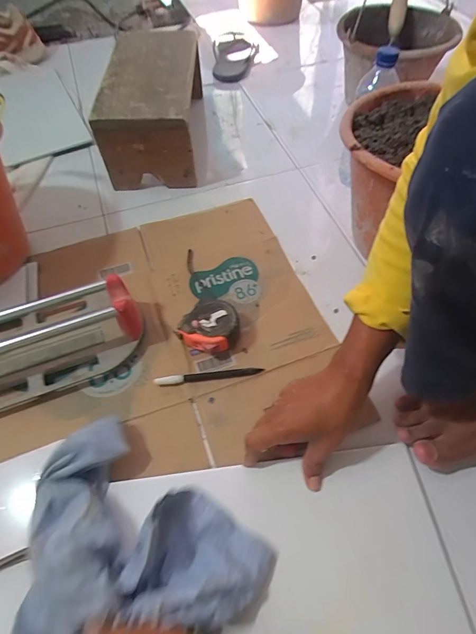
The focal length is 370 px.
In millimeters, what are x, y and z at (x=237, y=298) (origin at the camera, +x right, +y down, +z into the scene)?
(-1, -29, 597)

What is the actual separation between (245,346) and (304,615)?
0.314m

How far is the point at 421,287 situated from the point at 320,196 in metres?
0.550

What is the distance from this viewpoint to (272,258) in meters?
0.643

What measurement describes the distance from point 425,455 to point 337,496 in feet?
0.366

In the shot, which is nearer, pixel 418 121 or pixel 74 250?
pixel 418 121

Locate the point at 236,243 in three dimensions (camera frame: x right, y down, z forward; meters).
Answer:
(-0.003, -0.130, 0.661)

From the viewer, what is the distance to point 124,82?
0.703 metres

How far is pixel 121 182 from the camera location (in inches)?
28.87

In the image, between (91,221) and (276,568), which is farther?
(91,221)

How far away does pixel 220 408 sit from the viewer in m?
0.503

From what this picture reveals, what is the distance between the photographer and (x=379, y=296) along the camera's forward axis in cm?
38.0

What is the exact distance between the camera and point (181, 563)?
0.388 meters

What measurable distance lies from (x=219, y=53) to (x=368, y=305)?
0.993 m

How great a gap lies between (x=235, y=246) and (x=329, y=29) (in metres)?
1.488

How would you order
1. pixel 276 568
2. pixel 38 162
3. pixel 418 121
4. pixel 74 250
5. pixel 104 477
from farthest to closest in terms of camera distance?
1. pixel 38 162
2. pixel 74 250
3. pixel 418 121
4. pixel 104 477
5. pixel 276 568

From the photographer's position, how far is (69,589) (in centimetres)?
33.9

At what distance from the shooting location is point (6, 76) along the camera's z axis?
1031 mm

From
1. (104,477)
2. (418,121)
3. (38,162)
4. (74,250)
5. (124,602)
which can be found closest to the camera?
(124,602)

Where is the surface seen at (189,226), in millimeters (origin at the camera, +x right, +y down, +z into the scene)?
(-91, -170, 697)

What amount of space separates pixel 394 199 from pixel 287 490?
0.344 meters

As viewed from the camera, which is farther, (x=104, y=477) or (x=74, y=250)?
(x=74, y=250)

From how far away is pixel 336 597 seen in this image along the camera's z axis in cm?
38.4
